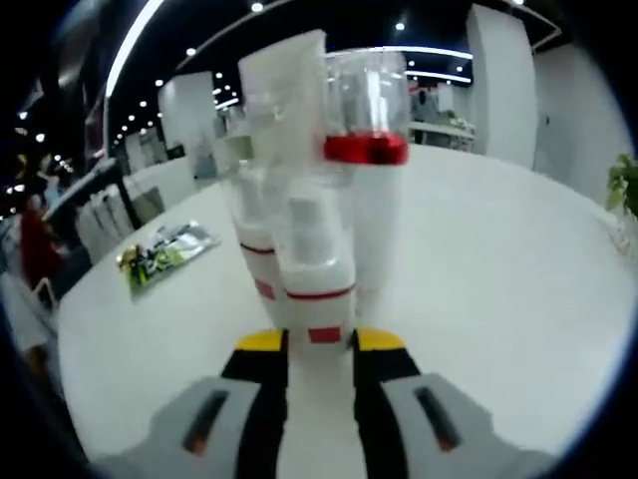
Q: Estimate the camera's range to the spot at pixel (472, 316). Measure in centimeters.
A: It's about 13.1 cm away.
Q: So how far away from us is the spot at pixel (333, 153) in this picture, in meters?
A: Close to 0.086 m.
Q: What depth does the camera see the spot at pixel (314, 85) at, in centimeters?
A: Close to 7.9 cm.
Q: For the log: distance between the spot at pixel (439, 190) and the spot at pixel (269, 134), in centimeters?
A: Looks like 35.4 cm.
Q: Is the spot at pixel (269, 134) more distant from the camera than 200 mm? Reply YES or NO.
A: NO
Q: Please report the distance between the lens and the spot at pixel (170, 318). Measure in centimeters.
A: The spot at pixel (170, 318) sits about 15.6 cm away.
